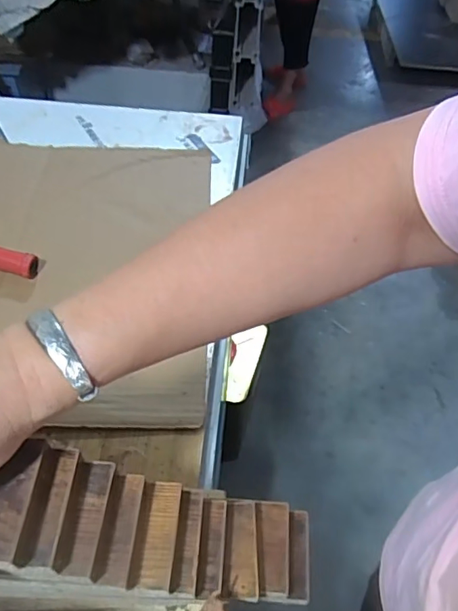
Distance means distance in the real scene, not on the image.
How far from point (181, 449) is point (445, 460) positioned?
111.3cm

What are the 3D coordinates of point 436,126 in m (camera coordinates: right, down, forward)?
(0.098, -0.084, 0.238)

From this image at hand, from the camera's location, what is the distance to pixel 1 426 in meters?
0.232

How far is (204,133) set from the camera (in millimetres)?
782

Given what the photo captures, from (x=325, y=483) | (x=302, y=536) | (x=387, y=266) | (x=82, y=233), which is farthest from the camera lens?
(x=325, y=483)

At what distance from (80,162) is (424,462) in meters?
1.127

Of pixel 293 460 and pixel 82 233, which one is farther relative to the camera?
pixel 293 460

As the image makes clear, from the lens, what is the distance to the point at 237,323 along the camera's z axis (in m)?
0.264

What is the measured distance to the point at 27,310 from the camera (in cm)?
54.1

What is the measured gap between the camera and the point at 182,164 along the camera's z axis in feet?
2.369

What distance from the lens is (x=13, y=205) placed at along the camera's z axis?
2.128 feet

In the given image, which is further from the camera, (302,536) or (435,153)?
(302,536)

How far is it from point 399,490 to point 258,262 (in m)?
1.232

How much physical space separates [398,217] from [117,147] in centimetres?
58.0

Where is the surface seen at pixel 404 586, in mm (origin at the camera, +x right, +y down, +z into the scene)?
(149, 238, 418)

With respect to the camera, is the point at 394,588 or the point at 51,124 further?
the point at 51,124

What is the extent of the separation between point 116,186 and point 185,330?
1.566ft

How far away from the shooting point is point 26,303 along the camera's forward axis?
1.798ft

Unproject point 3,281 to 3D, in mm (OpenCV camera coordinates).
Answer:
(-240, -25, 565)

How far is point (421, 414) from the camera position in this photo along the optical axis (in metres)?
1.403

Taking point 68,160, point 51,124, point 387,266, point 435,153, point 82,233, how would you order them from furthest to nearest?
point 51,124 > point 68,160 > point 82,233 > point 387,266 > point 435,153

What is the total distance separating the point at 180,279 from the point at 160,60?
5.536ft

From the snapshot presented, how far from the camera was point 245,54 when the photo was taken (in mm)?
1291
